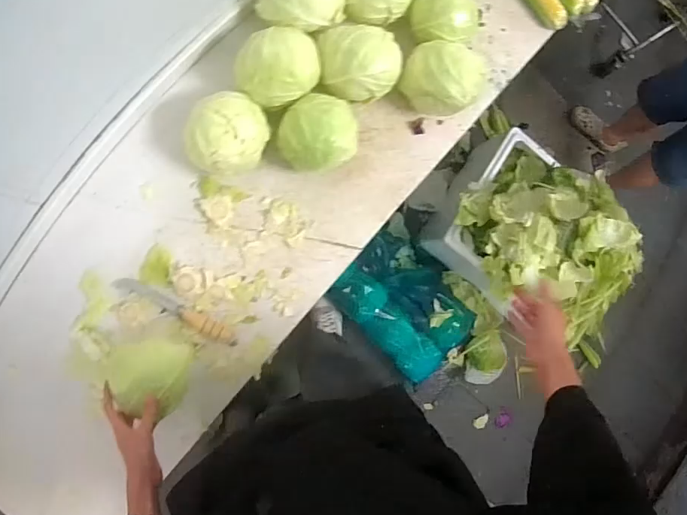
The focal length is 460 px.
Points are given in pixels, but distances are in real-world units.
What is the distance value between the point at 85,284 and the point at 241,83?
406mm

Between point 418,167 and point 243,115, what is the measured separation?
0.311 metres

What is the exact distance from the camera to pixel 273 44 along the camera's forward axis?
24.56 inches

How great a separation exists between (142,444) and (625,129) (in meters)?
2.010

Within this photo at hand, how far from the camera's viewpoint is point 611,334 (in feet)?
7.026

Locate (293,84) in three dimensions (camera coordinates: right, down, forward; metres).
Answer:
(-0.074, -0.255, 0.646)

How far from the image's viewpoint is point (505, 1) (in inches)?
31.73

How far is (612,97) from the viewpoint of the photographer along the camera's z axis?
1.641 m

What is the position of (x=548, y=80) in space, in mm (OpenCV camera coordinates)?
(866, -758, 1729)

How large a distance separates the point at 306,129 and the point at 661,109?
1.572m

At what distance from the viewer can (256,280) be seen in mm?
729

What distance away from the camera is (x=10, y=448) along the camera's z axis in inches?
25.05

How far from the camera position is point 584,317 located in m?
1.305

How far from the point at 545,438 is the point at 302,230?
478mm

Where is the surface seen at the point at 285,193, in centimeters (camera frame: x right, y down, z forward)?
(-9.5, -10.4, 74.2)

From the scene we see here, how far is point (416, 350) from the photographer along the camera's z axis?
4.657 ft

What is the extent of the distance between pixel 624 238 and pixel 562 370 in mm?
769

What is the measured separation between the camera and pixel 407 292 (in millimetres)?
1470
